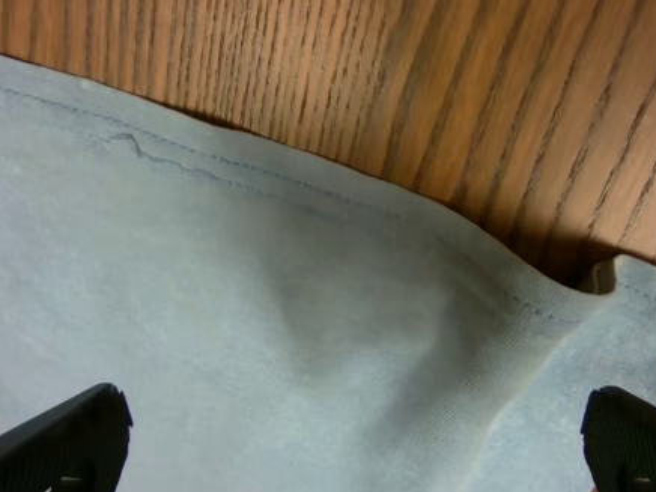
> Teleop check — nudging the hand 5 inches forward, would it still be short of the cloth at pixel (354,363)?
no
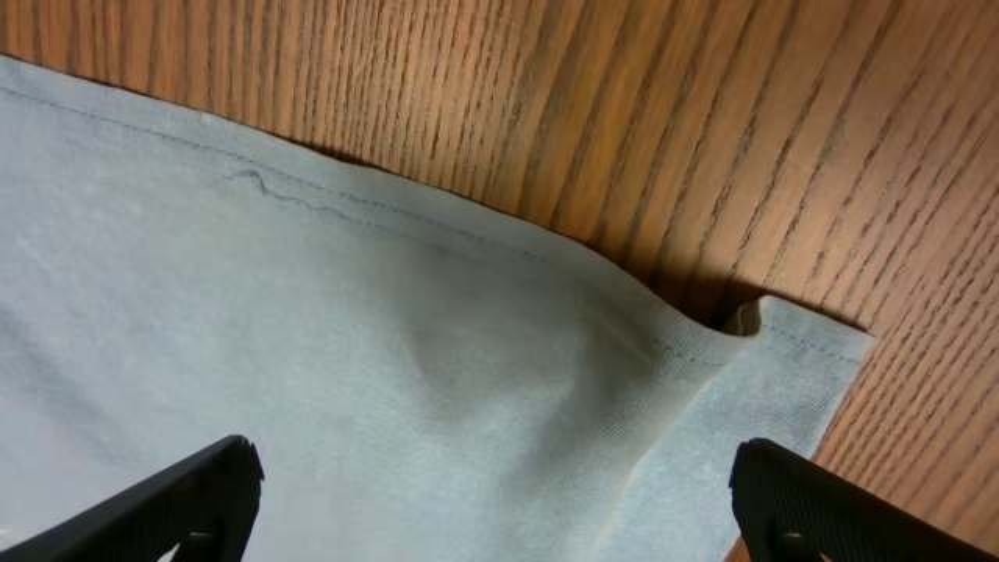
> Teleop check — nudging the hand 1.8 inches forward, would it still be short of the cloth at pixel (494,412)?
yes
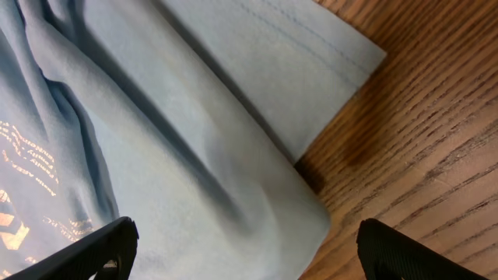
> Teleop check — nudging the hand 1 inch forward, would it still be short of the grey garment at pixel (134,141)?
yes
